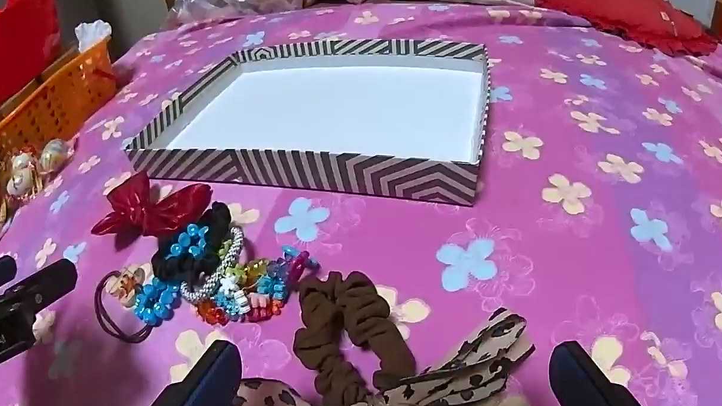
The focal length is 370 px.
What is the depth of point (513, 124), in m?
0.309
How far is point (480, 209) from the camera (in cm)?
24.2
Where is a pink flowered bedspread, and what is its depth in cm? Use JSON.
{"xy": [645, 213], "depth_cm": 22.9}
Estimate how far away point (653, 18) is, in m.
0.474
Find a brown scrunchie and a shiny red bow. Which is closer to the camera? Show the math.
Brown scrunchie: at (338, 302), depth ~ 18.6 cm
Shiny red bow: at (134, 208), depth ~ 24.5 cm
Comparison: 18.6 < 24.5
Answer: brown scrunchie
